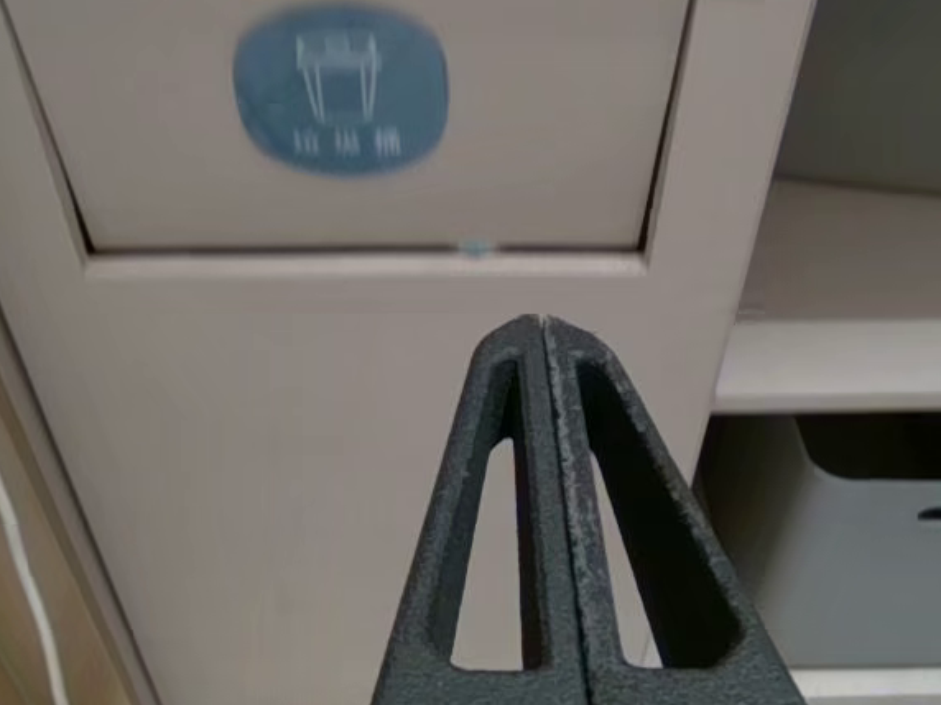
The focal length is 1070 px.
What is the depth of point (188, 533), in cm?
73.9
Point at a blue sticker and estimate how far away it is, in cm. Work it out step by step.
Position in the image: (336, 69)
Endpoints: (236, 87), (446, 87)
Span in the image = 446 - 236 = 210 px
Actual span ≈ 9.8 cm
Depth = focal length · actual span / span in the image = 1070 · 9.8 / 210 = 49.9 cm
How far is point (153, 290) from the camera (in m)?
0.573
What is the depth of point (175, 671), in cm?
88.3
